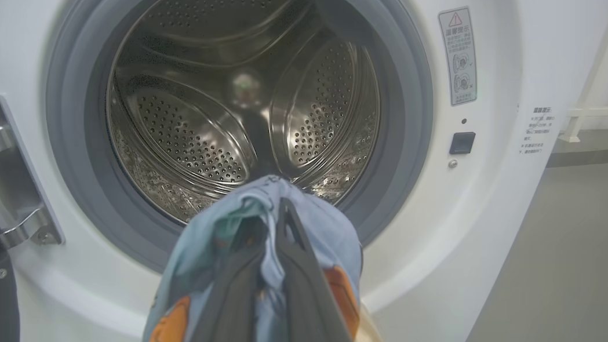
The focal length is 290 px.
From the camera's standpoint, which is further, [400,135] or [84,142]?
[400,135]

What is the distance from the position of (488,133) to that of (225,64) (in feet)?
1.228

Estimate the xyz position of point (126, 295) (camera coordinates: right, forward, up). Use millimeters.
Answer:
(-183, 278, -129)

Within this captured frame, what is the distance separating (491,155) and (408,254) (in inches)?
5.25

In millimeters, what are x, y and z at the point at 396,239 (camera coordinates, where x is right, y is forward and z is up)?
(97, 318, -73)

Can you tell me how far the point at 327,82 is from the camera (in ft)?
1.578

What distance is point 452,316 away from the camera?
0.375 m

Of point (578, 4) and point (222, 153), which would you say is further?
point (222, 153)

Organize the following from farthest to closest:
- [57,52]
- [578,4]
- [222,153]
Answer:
[222,153]
[578,4]
[57,52]

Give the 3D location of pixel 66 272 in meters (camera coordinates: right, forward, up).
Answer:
(-0.225, 0.248, -0.097)

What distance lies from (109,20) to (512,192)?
1.213 feet

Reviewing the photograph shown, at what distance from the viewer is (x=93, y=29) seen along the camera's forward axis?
0.527 ft

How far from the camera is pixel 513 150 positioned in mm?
267

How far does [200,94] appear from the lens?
463 mm

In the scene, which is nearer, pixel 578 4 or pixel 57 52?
pixel 57 52

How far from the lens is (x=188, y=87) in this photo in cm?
45.3

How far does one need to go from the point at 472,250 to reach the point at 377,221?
4.50 inches

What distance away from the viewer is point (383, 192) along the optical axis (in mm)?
287

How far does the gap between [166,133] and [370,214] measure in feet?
1.198

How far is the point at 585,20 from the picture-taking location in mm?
221

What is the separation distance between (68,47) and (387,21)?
0.217m

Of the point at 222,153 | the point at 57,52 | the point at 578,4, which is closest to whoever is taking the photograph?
the point at 57,52

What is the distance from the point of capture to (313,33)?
450 mm
